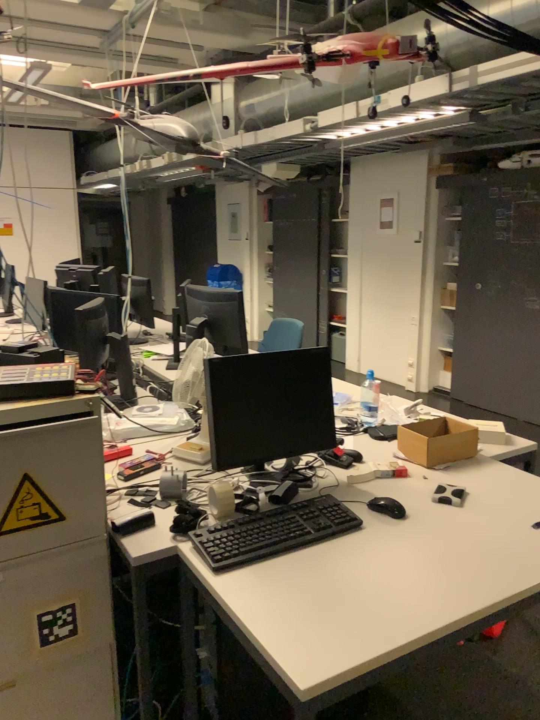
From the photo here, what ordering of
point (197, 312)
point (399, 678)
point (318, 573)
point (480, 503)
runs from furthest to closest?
point (197, 312), point (399, 678), point (480, 503), point (318, 573)

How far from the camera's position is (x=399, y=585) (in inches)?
54.1

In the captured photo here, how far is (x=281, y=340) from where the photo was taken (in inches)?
146

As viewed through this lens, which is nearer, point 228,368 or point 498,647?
point 228,368

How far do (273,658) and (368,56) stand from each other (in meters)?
1.71

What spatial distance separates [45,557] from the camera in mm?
1540

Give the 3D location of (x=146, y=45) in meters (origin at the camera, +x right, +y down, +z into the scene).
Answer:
(-0.75, -1.88, 3.66)

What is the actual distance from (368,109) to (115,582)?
2669 mm

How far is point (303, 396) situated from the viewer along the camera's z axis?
6.41 ft

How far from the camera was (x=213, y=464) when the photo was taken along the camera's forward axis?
1894mm

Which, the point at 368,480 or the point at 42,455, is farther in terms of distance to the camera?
the point at 368,480

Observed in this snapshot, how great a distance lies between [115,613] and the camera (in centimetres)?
179

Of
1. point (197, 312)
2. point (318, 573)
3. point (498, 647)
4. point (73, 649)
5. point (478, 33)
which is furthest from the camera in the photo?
point (197, 312)

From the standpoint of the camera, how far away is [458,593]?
4.41 ft

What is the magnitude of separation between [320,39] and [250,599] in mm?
1716

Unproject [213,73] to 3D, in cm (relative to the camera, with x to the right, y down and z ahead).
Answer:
(-18, -90, 192)

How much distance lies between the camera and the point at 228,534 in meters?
1.56

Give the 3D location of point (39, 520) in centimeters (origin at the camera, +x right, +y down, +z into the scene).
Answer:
(-58, 43, 152)

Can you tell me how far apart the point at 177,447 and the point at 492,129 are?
262 centimetres

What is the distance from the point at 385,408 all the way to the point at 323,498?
3.29 feet

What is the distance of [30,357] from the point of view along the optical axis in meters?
1.73

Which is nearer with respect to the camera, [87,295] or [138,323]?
[87,295]

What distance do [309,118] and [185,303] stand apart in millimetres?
1562
